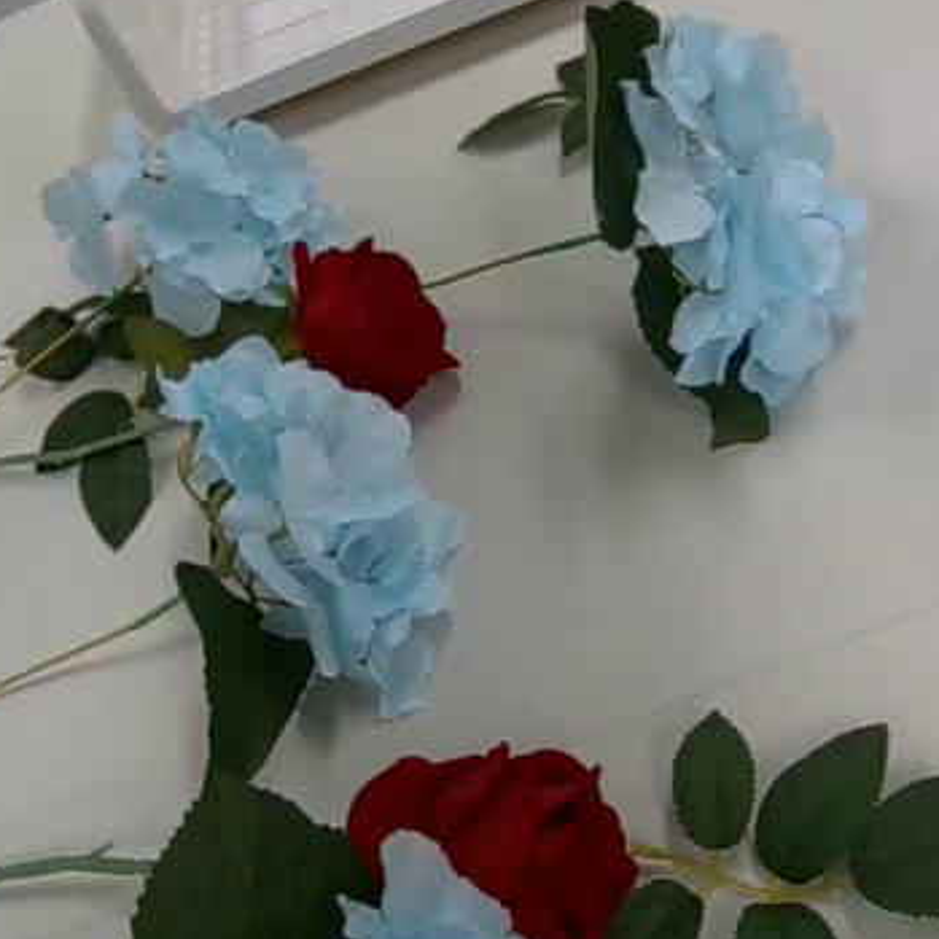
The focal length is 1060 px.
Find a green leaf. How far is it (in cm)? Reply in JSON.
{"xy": [934, 843], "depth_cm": 32.5}
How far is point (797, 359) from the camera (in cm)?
43.8
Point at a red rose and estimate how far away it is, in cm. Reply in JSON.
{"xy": [550, 843], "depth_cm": 32.0}
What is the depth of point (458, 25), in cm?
68.6
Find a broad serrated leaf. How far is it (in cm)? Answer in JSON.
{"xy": [808, 819], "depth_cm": 34.5}
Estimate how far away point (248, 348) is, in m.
0.44
